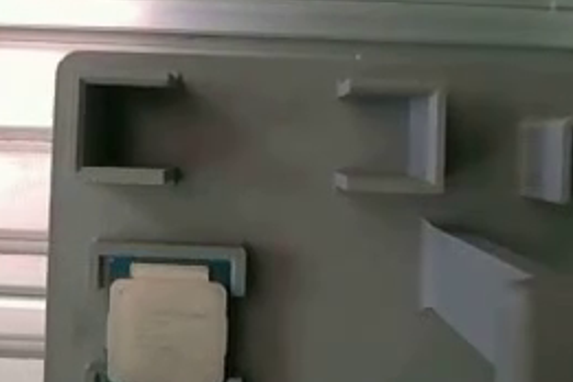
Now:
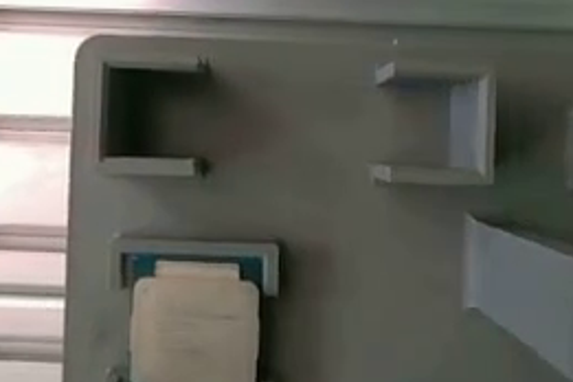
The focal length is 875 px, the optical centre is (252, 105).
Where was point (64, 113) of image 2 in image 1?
[47, 124]
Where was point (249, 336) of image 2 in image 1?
[218, 334]
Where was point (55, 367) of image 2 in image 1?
[38, 363]
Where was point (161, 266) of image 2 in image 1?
[136, 268]
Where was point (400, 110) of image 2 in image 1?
[363, 122]
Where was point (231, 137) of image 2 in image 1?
[202, 147]
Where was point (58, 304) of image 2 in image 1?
[40, 304]
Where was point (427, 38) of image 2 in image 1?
[387, 53]
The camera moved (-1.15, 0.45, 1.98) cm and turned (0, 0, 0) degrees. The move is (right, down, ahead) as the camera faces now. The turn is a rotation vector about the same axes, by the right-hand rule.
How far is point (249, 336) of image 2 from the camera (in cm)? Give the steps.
Same point in image 1: (218, 334)
Lens distortion: small
Without the rotation = (218, 334) rotated by (0, 0, 0) degrees = (218, 334)
Disparity in x = 218 - 249 = -31 px
Pixels from centre = 218 - 252 = -34 px
Depth = (focal length * move right - pixels from centre * move ahead) / disparity = (875 * (-1.15) - (-34) * 1.98) / (-31) = (-1006.25 - (-67.32)) / (-31) = -938.93 / (-31) = 30.3 cm
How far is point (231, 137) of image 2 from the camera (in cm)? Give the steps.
Same point in image 1: (202, 147)
Lens distortion: small
Without the rotation = (202, 147) rotated by (0, 0, 0) degrees = (202, 147)
Disparity in x = 202 - 231 = -29 px
Pixels from centre = 202 - 252 = -50 px
Depth = (focal length * move right - pixels from centre * move ahead) / disparity = (875 * (-1.15) - (-50) * 1.98) / (-29) = (-1006.25 - (-99)) / (-29) = -907.25 / (-29) = 31.3 cm
